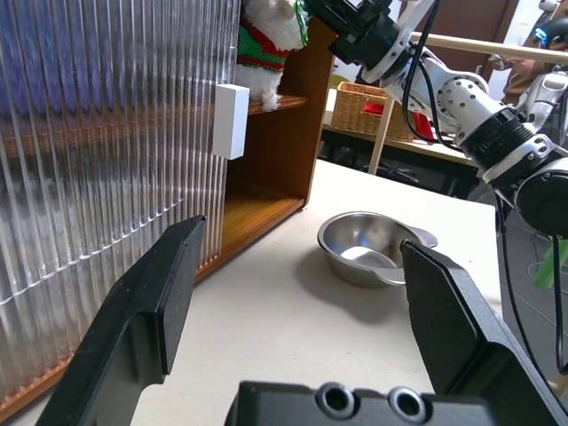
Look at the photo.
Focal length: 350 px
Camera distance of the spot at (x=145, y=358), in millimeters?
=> The distance from the camera to the spot at (x=145, y=358) is 72 millimeters.
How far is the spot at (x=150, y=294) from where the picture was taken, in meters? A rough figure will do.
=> The estimated depth of the spot at (x=150, y=294) from the camera is 0.07 meters.
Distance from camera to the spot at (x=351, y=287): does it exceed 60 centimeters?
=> no
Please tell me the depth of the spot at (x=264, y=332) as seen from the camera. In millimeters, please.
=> The spot at (x=264, y=332) is at a depth of 305 millimeters.
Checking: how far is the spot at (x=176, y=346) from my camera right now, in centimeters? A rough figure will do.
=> The z-distance from the camera to the spot at (x=176, y=346) is 8 centimeters.
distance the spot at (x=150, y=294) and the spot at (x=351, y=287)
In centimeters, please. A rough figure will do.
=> The Euclidean distance from the spot at (x=150, y=294) to the spot at (x=351, y=287) measures 33 centimeters.
